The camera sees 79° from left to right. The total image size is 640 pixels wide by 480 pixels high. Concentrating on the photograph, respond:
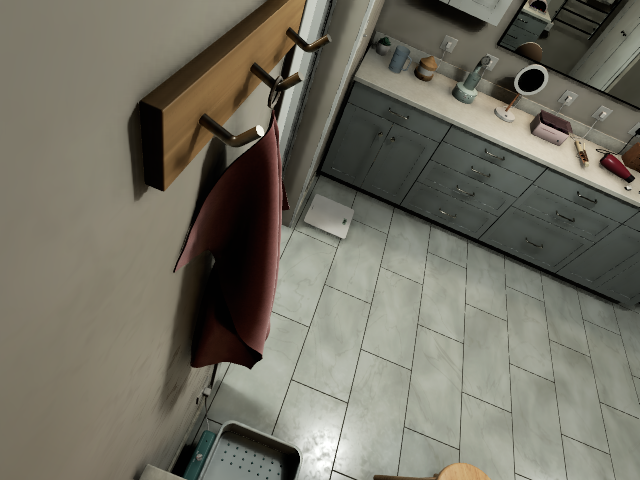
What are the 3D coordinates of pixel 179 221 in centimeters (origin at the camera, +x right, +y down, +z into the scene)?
(-16.0, -2.1, 44.7)

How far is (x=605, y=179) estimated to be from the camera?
2338 millimetres

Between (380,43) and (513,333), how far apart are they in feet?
6.64

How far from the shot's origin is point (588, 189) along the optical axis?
7.667 feet

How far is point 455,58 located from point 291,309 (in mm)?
1881

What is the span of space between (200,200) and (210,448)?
1.37 meters

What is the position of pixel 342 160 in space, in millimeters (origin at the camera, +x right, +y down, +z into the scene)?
(155, -547, 2696)

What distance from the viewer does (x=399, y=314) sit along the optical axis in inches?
92.86

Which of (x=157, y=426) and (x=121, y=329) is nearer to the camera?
(x=121, y=329)

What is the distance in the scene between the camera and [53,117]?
0.648ft

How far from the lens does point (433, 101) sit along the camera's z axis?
231.2 centimetres

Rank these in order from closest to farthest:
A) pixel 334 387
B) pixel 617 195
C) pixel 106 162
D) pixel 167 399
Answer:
pixel 106 162, pixel 167 399, pixel 334 387, pixel 617 195

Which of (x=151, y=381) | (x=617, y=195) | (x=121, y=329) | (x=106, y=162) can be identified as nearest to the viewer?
(x=106, y=162)

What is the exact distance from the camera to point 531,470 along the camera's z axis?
2001 mm

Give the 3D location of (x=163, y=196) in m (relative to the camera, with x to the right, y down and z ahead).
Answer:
(-0.149, -0.041, 0.373)

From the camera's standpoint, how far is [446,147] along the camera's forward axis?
240.3 centimetres

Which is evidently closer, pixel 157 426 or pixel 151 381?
pixel 151 381

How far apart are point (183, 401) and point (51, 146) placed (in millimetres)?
1083

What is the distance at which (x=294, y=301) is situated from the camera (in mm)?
2205

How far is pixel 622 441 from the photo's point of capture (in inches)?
89.20

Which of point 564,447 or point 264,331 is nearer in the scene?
point 264,331

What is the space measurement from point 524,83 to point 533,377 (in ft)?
5.74

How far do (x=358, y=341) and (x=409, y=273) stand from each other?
2.158 ft
